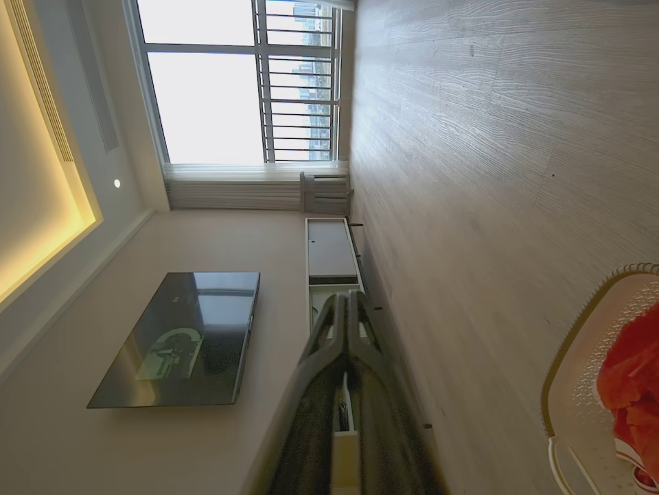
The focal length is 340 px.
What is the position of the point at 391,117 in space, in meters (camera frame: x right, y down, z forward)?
(0.358, -0.746, 1.926)

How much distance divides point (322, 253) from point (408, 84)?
1.212m

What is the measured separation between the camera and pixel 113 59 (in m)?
3.151

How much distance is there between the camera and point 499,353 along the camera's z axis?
2.876 ft

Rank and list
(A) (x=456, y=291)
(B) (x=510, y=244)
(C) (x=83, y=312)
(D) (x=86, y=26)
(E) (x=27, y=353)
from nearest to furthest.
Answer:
(B) (x=510, y=244) → (A) (x=456, y=291) → (E) (x=27, y=353) → (C) (x=83, y=312) → (D) (x=86, y=26)

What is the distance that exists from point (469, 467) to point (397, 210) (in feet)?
3.919

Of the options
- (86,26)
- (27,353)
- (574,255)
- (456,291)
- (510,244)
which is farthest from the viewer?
(86,26)

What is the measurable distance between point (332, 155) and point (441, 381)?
9.941ft

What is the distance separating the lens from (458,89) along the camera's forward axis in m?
1.051

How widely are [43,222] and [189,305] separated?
1562 millimetres

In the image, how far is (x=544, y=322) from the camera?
2.272ft

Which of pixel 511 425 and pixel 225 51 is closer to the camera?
pixel 511 425

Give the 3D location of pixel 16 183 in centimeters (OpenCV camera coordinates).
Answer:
(-239.4, -48.7, 261.9)

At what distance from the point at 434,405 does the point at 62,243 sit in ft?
10.523

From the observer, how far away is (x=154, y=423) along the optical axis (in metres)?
1.747

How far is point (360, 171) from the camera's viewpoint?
10.242 feet

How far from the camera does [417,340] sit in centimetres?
159.0

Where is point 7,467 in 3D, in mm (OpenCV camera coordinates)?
(-1528, 1040, 1585)

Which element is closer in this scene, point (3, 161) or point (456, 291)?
point (456, 291)

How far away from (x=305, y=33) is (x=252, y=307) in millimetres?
2753

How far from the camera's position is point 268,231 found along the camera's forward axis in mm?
3427

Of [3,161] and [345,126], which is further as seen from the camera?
[345,126]

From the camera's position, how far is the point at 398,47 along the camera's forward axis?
5.608ft
